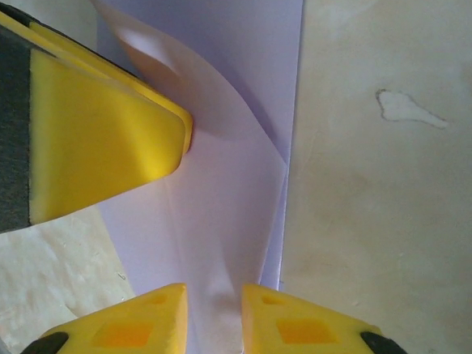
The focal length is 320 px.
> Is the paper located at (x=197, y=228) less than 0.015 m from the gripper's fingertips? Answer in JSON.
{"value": false}
